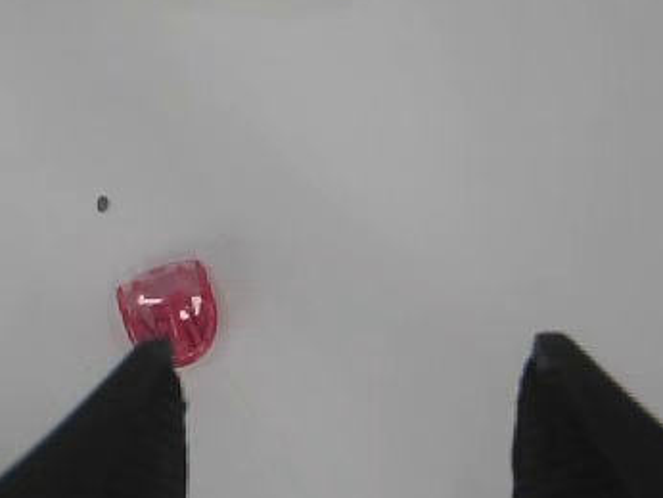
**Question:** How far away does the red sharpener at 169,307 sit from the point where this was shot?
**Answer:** Approx. 381 millimeters

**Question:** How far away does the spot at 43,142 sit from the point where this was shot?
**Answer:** Approx. 393 millimeters

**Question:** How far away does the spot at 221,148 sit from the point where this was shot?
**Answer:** Approx. 402 millimeters

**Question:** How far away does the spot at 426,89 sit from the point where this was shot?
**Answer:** Approx. 414 millimeters

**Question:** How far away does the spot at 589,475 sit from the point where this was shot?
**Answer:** Approx. 92 millimeters

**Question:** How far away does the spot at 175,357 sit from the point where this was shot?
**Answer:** Approx. 380 millimeters

